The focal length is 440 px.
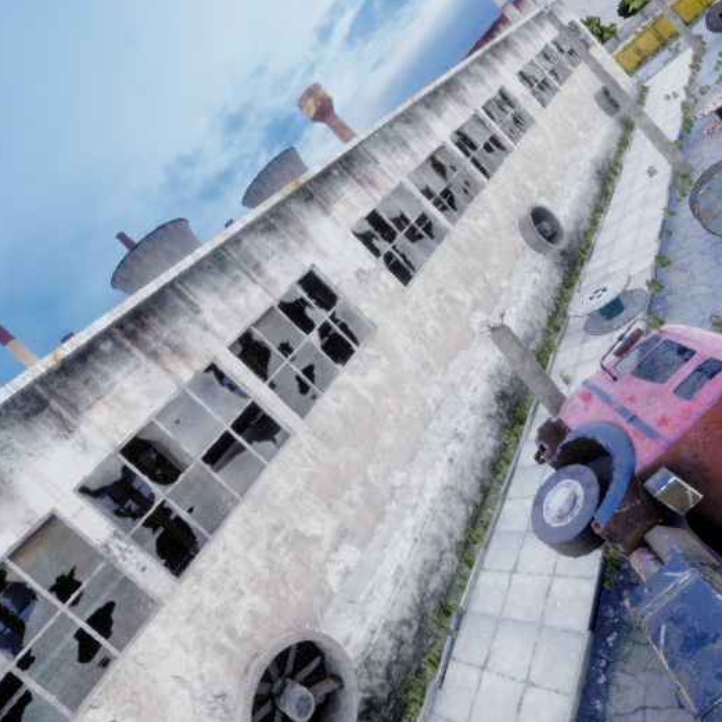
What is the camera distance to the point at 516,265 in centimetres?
1760

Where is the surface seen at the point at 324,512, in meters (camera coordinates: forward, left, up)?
(10.28, 0.84, -3.36)

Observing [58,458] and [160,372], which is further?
[160,372]

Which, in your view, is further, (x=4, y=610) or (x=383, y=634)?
(x=4, y=610)

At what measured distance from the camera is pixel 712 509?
19.7ft

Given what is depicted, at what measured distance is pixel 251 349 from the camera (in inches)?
1072

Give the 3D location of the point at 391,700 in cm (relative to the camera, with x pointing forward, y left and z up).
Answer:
(979, -60, -696)

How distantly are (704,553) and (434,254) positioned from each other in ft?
38.3

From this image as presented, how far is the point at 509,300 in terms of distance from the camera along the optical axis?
16596 millimetres

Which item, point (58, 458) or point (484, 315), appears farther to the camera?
point (484, 315)

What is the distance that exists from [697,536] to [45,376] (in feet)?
33.8

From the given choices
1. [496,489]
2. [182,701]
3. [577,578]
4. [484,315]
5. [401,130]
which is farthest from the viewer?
[401,130]

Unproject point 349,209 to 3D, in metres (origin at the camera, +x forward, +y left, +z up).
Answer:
(13.81, 0.37, 4.87)

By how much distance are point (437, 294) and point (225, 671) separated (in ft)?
36.8

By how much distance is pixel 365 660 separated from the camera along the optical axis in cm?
976

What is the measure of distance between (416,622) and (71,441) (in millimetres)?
8349

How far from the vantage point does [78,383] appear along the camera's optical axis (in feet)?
27.5

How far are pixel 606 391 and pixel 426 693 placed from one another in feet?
23.9

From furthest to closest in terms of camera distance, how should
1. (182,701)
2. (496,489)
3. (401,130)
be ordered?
1. (401,130)
2. (496,489)
3. (182,701)

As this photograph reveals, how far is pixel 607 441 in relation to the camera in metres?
6.53

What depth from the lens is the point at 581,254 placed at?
20.1 m

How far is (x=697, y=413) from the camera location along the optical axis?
5653mm

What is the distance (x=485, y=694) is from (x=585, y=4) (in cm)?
9490
